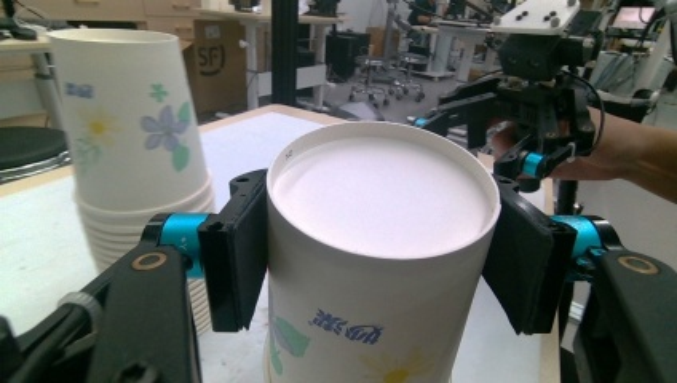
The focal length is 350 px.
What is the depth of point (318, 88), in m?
2.903
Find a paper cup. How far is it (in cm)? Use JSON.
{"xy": [384, 203], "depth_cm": 8.8}
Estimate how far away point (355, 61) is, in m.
4.212
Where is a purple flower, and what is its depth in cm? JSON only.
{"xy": [165, 128], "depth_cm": 17.0}
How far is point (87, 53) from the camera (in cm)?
14.7
